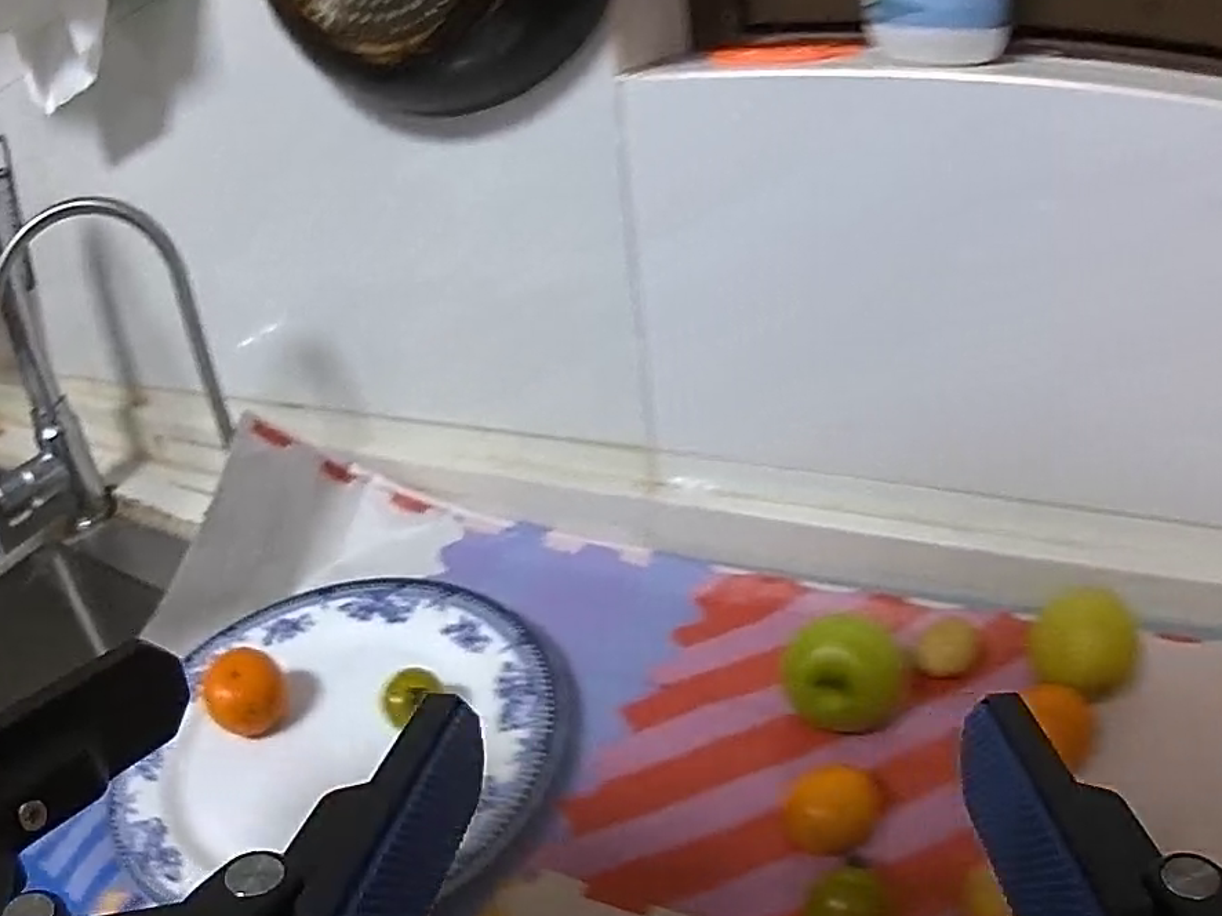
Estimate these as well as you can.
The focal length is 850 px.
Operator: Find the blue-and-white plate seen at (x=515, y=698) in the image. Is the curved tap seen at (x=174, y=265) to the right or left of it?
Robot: Left
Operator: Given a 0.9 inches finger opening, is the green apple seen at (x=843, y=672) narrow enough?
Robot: No
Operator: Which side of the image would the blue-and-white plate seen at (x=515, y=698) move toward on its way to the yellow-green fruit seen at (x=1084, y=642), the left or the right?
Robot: Right
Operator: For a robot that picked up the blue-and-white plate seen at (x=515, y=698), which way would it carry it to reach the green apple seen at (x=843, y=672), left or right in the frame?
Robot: Right
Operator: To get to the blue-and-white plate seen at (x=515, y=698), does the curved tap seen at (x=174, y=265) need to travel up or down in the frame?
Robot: Down
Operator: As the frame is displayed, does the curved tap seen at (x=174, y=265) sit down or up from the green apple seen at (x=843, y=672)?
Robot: Up
